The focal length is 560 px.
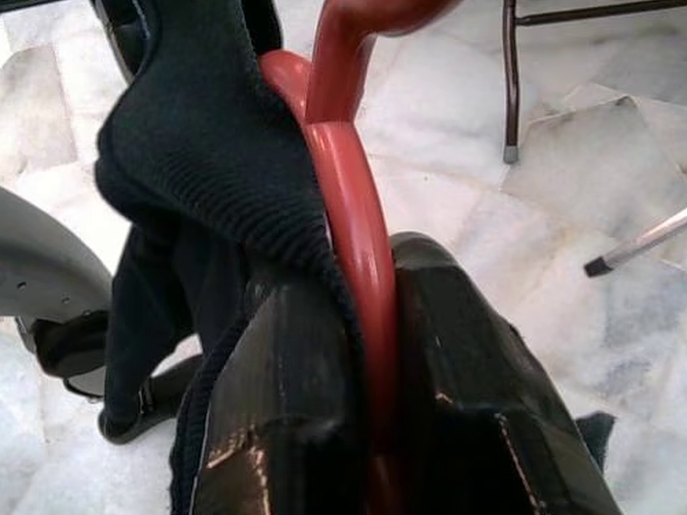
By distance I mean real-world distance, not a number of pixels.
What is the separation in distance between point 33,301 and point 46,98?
0.901 meters

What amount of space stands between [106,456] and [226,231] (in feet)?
2.707

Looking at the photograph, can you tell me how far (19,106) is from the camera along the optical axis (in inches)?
43.07

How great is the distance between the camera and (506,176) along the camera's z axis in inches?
39.04

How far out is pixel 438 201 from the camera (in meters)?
0.970

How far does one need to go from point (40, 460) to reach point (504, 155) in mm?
901

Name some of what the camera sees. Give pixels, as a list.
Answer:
- red hanger (359,199)

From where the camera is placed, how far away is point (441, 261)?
7.3 cm

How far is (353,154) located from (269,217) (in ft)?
0.046

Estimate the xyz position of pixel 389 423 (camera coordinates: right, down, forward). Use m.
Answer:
(0.006, 0.021, 0.069)

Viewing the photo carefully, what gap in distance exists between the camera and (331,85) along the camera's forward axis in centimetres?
7.4

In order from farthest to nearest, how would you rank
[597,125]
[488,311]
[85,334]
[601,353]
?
[597,125] → [601,353] → [85,334] → [488,311]

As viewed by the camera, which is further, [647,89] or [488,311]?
[647,89]

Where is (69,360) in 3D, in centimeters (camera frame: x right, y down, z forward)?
(-21.5, 8.1, 42.3)

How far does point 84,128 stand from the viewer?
1.061m

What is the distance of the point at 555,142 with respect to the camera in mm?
1024

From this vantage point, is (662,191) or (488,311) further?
(662,191)

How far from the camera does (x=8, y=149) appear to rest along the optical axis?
41.02 inches
